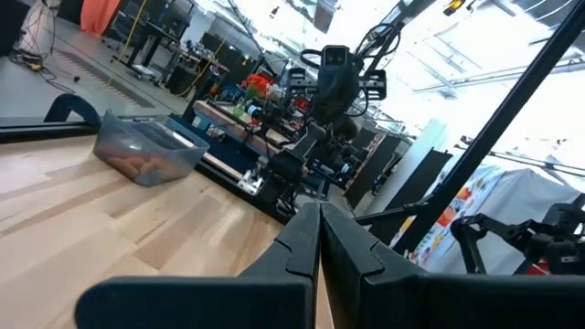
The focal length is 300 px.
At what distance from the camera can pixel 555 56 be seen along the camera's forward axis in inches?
25.11

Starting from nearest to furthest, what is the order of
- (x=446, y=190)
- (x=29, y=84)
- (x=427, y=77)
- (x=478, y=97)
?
(x=446, y=190), (x=29, y=84), (x=478, y=97), (x=427, y=77)

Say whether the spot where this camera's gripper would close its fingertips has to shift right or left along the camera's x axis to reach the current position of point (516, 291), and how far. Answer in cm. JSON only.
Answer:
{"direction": "right", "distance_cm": 1.7}

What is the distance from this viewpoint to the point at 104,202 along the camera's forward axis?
1.366 feet

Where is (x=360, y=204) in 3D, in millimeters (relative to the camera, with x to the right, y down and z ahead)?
(1153, 650, 5150)

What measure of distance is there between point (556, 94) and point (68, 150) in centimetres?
432.7

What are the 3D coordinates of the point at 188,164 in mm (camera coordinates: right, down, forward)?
(-221, -4, 620)

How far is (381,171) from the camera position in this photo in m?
4.928

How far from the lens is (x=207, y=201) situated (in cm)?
61.1

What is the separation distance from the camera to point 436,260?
9.691ft

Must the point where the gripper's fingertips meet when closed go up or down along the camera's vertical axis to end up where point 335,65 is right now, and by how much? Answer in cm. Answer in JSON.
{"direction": "up", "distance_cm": 21.3}

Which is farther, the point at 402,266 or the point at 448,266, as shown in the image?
the point at 448,266

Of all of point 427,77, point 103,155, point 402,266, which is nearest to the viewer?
point 402,266

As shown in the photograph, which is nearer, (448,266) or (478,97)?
(448,266)

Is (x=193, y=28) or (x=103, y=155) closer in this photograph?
(x=103, y=155)

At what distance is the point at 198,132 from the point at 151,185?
122.0cm

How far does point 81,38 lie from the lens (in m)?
5.102

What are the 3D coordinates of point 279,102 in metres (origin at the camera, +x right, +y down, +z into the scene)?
(-0.096, -0.410, 1.899)

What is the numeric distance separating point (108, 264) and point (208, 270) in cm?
13.2

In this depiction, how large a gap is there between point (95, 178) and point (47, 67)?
3.850 meters

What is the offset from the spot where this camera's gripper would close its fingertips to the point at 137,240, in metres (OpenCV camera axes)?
(-0.216, 0.078, 0.277)

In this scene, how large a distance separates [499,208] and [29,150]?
2930mm

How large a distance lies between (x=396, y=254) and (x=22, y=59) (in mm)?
4237

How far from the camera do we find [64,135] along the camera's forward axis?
0.502 metres

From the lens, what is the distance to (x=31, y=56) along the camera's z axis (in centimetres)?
310.3

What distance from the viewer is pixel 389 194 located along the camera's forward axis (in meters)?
4.724

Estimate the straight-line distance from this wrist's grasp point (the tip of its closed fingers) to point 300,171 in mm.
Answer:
606
